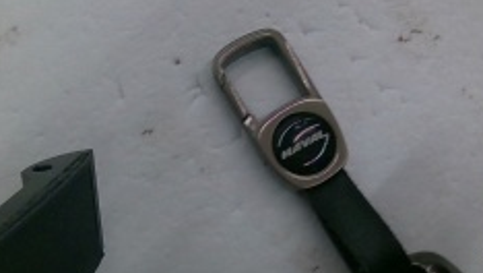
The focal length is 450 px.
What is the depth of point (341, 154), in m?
0.111
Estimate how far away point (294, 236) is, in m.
0.116
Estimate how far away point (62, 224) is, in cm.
7.9
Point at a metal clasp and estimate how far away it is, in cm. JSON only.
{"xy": [296, 135], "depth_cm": 11.1}
